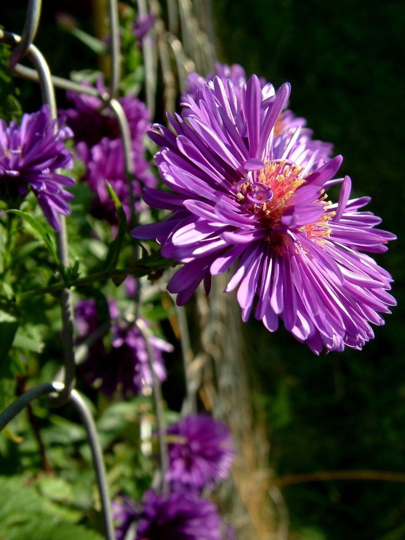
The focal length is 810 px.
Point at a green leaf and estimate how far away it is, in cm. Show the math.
Location: (120, 234)
Opposite edges: (110, 185), (112, 269)
Size in pixels = sqrt((112 - 110)^2 + (269 - 185)^2) = 84 px
Physical size ≈ 1.2 cm
Depth = focal length * physical size / size in pixels = 810 * 1.2 / 84 = 11.6 cm
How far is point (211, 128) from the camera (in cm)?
11.2
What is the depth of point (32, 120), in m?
0.122
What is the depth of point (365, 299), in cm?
11.5
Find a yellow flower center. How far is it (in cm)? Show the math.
Location: (279, 198)
Opposite edges: (246, 179), (325, 237)
Size in pixels = sqrt((325 - 246)^2 + (237 - 179)^2) = 98 px
Physical size ≈ 1.5 cm
Depth = focal length * physical size / size in pixels = 810 * 1.5 / 98 = 12.4 cm
